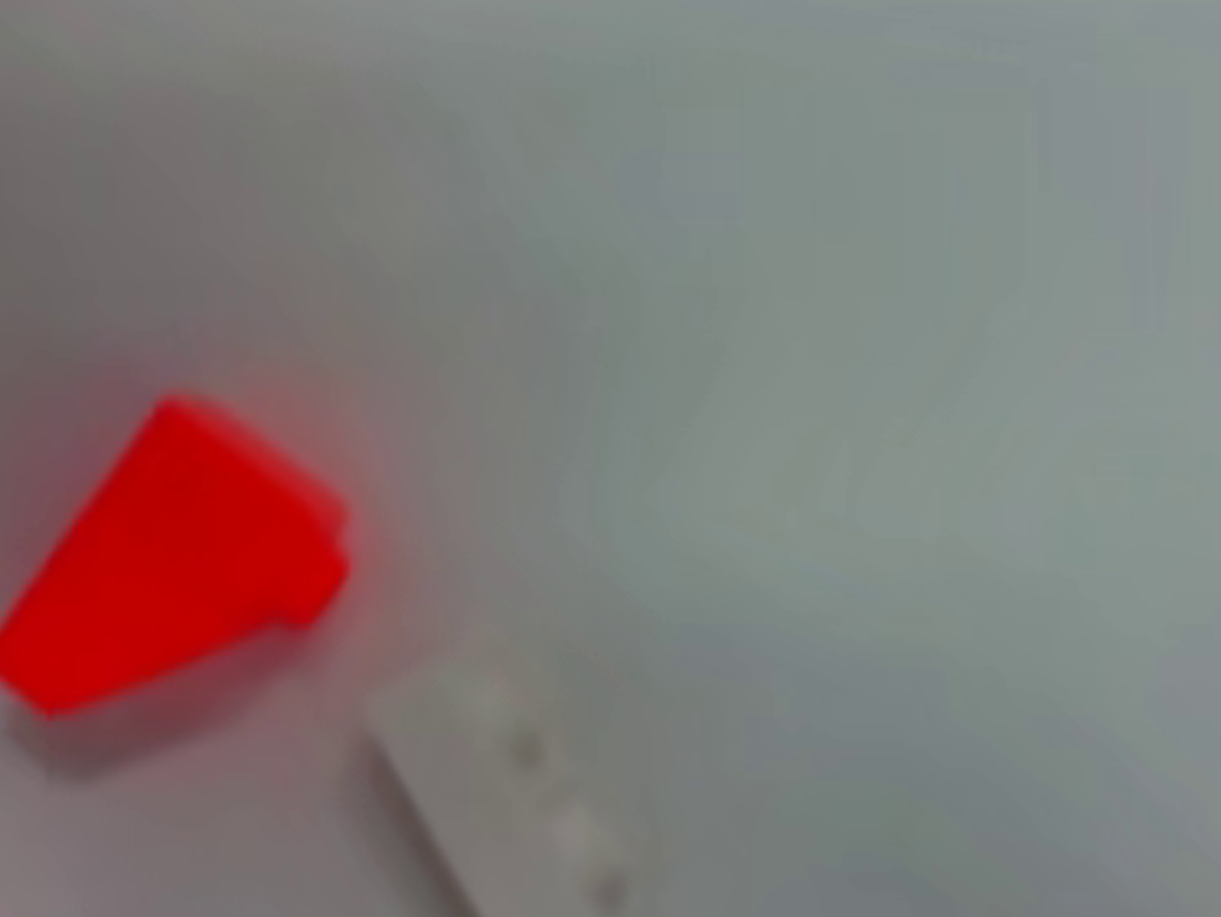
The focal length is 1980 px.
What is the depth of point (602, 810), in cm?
20.3
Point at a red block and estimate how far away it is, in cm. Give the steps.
Location: (204, 543)
Opposite edges: (105, 698), (280, 453)
Apparent span = √((280 - 105)² + (698 - 453)²) = 301 px
Actual span ≈ 2.9 cm
Depth = focal length × actual span / apparent span = 1980 × 2.9 / 301 = 19.1 cm
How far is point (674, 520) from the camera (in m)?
0.203
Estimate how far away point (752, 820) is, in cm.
20.3
